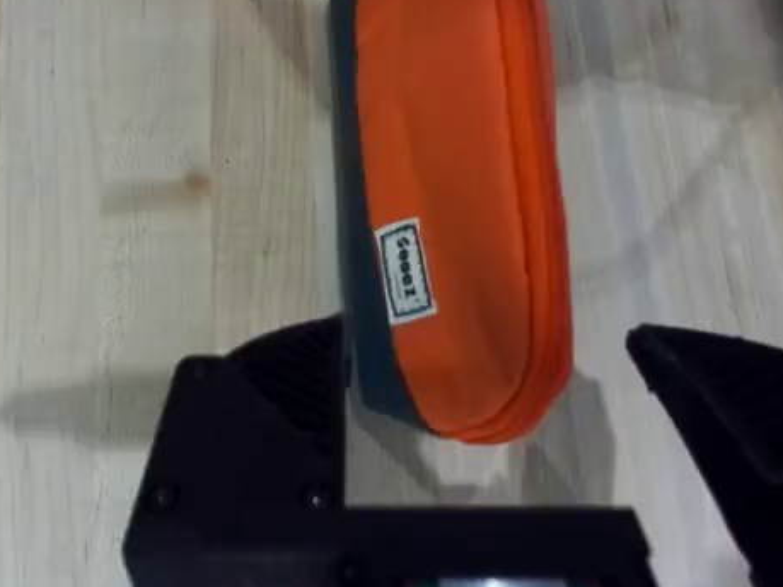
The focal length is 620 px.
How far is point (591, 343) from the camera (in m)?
0.28
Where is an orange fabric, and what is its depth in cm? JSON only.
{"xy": [454, 98], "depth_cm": 20.9}
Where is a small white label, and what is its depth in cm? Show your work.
Pixel: (410, 299)
Endpoints: (394, 224), (413, 319)
Size in pixels = √((413 - 394)² + (319 - 224)²) = 97 px
True size ≈ 3.6 cm
Distance = focal length · true size / size in pixels = 620 · 3.6 / 97 = 23.0 cm
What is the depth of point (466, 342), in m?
0.21
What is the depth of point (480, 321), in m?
0.20
